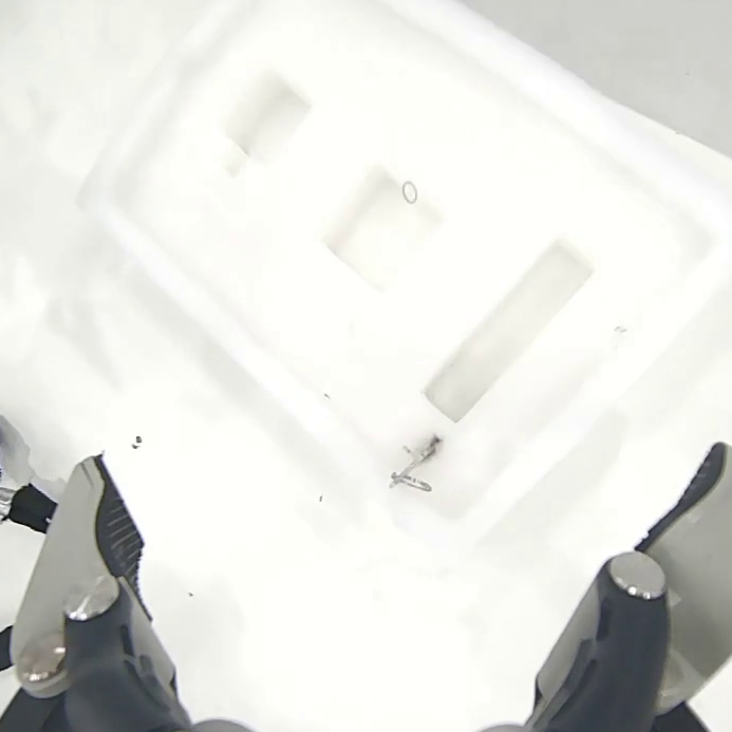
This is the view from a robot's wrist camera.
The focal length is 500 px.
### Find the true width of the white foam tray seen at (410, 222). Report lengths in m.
0.204 meters

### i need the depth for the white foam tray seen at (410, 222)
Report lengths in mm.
249 millimeters

